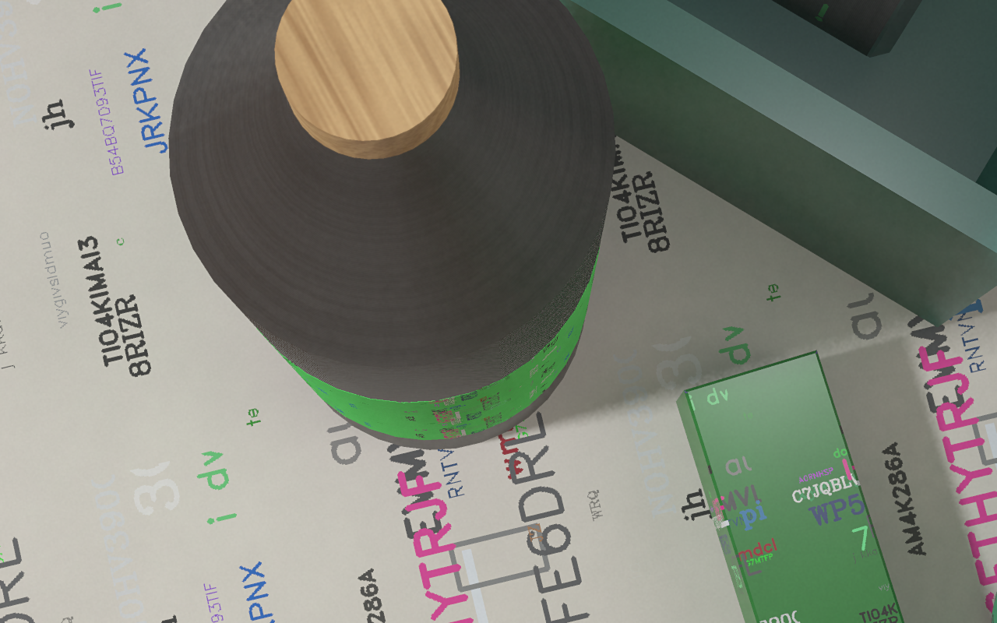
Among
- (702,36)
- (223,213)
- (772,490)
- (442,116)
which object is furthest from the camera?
(772,490)

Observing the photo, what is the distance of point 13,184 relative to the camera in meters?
0.710

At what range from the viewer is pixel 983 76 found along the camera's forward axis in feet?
2.324

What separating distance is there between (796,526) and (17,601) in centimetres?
22.4

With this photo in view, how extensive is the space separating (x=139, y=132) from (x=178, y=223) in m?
0.030

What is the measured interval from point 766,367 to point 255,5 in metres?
0.249

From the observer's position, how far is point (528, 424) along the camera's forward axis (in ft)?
2.296

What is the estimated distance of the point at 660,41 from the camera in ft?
1.939

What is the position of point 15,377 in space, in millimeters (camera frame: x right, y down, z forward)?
(-141, 19, 703)

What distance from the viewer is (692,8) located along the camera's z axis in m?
0.712

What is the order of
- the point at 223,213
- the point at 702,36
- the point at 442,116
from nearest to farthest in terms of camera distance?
the point at 442,116 < the point at 223,213 < the point at 702,36

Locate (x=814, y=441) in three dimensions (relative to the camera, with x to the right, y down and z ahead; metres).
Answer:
(0.087, 0.036, 0.661)

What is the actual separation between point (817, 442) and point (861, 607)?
0.152 ft

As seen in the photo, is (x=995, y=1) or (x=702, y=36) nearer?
(x=702, y=36)

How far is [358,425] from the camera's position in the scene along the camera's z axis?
0.676m

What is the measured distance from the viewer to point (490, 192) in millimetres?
437

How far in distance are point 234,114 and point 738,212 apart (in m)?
0.289

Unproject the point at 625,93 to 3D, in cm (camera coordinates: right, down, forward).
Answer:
(3.4, -5.9, 65.3)

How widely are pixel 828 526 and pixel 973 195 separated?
0.381 feet

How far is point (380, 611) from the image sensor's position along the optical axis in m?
0.693

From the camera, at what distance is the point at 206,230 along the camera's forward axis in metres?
0.464

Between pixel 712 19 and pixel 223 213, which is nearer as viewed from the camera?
pixel 223 213
